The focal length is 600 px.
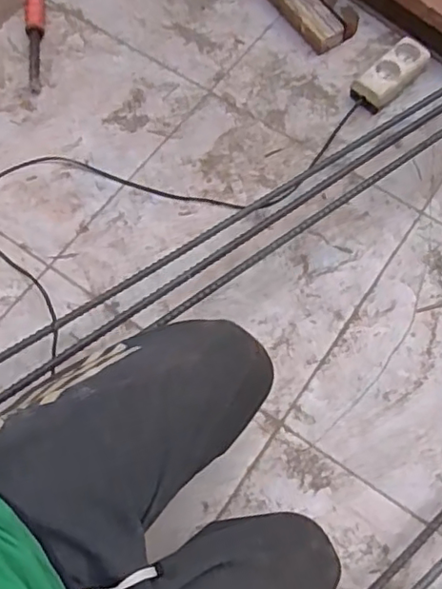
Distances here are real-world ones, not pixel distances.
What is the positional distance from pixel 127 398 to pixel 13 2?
90.6 centimetres

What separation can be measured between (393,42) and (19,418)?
0.902m

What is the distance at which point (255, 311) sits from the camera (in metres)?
0.845

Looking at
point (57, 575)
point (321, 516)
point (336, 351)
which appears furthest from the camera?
point (336, 351)

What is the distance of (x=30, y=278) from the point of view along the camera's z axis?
86.6 centimetres

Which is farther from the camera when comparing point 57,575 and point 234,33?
point 234,33

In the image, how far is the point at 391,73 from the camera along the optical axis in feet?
3.229

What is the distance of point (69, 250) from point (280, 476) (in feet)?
1.448

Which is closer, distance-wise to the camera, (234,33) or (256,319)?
(256,319)

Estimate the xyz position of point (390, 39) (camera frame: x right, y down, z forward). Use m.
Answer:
(0.295, -0.443, 1.056)

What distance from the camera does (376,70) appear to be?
0.978 m

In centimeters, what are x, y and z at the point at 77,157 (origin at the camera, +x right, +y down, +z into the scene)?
(-22.5, -21.4, 95.4)

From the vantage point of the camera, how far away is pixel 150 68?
1.024 m

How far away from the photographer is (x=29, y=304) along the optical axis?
847 millimetres

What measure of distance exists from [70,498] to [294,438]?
35.5 centimetres

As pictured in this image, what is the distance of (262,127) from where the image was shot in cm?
98.3

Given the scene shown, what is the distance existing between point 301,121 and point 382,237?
24.1cm

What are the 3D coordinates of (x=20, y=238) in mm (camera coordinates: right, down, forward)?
(-296, -81, 893)

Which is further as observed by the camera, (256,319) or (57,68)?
(57,68)

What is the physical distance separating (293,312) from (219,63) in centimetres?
47.0

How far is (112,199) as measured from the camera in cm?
92.1

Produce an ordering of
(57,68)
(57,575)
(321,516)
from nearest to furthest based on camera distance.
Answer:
(57,575) < (321,516) < (57,68)

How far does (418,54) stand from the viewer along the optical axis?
0.993 m
